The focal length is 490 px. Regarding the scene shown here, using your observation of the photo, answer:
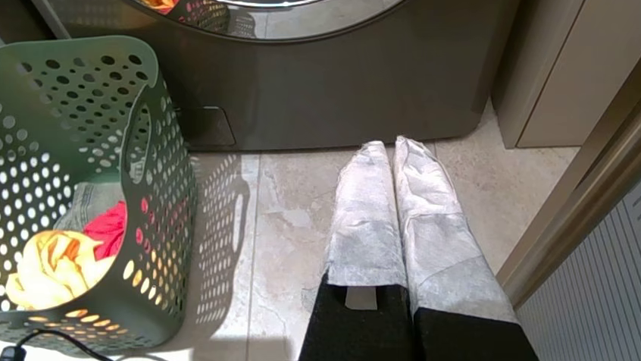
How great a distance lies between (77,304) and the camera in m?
0.53

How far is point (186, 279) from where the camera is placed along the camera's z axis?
0.80 metres

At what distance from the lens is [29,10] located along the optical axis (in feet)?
2.43

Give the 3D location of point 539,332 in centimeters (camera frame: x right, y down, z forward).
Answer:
(28.3, 19.4, 61.1)

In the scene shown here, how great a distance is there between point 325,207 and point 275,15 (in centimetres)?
36.7

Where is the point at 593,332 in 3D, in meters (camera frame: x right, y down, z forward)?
(0.282, 0.156, 0.486)

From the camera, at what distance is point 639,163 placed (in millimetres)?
350

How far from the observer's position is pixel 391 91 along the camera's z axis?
78.8 centimetres

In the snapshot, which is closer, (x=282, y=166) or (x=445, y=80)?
(x=445, y=80)

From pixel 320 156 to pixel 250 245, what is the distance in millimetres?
214

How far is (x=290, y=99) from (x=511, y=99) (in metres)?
0.39

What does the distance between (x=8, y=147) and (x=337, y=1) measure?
0.53 meters

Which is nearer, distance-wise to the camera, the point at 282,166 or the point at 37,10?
the point at 37,10

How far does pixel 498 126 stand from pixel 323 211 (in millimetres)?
384

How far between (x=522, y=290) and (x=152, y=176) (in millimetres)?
494

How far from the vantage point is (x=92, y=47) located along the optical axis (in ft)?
2.32

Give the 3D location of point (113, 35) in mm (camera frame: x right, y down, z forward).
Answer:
(-284, -202, 694)

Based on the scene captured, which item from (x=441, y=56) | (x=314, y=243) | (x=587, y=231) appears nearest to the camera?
(x=587, y=231)

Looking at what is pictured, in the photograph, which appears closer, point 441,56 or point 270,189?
point 441,56

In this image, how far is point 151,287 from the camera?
0.65 meters

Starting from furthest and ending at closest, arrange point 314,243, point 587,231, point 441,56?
point 314,243, point 441,56, point 587,231

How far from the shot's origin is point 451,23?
66.9 cm

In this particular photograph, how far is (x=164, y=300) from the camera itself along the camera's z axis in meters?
0.69
